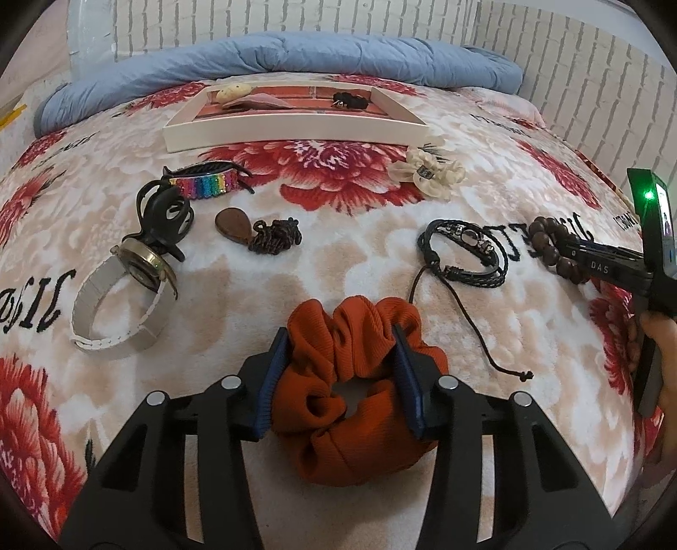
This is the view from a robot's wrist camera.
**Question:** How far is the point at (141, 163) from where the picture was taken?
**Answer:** approximately 22.1 cm

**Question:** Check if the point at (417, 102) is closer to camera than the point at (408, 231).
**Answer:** no

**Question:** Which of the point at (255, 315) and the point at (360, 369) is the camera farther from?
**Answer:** the point at (255, 315)

